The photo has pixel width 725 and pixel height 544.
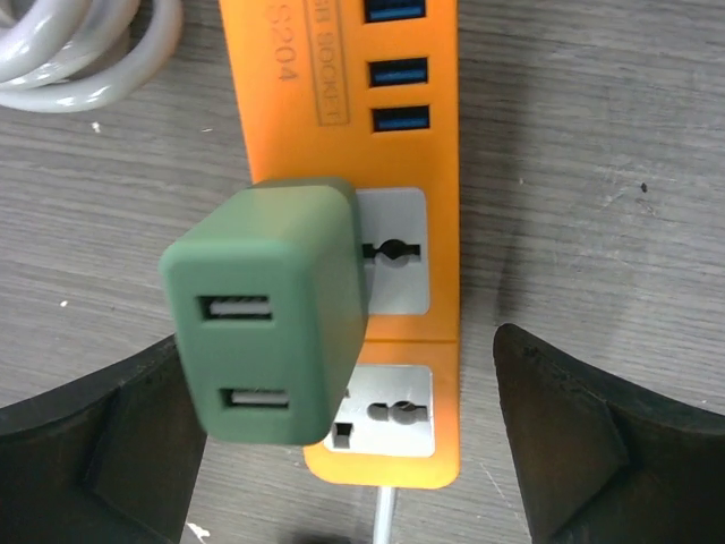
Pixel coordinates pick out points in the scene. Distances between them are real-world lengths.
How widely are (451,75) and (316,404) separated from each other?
2.71 inches

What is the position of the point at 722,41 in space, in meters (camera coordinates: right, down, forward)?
(0.085, -0.054, 0.114)

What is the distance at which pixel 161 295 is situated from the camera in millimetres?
175

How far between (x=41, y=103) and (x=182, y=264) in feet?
0.236

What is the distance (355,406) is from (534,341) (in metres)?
0.054

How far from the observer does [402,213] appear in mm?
111

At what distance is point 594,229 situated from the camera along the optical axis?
138 mm

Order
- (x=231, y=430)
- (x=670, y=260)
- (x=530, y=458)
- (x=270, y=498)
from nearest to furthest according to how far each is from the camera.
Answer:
(x=231, y=430)
(x=530, y=458)
(x=670, y=260)
(x=270, y=498)

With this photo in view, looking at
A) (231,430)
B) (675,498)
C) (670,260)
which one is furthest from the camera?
(670,260)

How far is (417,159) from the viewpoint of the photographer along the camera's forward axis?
0.106 metres

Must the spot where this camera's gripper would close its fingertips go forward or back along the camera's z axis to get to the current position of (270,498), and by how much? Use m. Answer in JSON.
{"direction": "forward", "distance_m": 0.064}

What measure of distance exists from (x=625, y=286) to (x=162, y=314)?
0.511 feet

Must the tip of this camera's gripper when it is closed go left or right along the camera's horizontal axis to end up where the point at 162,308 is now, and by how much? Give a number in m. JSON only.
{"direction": "left", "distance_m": 0.071}

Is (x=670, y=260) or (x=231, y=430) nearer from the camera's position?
(x=231, y=430)

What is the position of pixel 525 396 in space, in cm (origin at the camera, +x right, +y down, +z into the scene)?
(4.0, 3.1, 12.1)

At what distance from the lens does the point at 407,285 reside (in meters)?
0.120

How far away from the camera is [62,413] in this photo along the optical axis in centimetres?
7.8

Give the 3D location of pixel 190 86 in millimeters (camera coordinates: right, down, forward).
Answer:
(-49, -53, 141)

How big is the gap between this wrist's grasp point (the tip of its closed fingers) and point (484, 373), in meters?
0.049

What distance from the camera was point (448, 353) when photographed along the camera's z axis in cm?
12.8

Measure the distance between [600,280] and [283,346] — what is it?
0.347 feet

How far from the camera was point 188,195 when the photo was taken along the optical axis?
0.156 metres

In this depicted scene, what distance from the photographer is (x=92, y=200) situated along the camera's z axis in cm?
16.3

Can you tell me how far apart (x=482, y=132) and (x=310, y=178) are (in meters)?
0.053

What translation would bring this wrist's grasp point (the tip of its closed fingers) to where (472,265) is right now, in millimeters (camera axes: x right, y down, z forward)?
(36, -21, 0)

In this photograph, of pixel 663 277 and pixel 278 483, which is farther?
pixel 278 483

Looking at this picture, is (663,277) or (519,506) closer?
(663,277)
